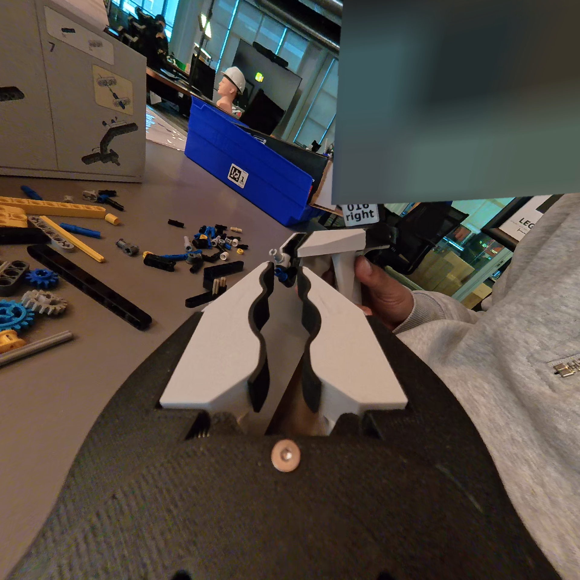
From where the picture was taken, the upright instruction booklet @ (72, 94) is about 21.2 centimeters away.
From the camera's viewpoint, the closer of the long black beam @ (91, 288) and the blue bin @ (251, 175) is the long black beam.
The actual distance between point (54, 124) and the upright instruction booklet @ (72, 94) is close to 3.1 centimeters.
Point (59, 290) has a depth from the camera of 14.6 centimeters.
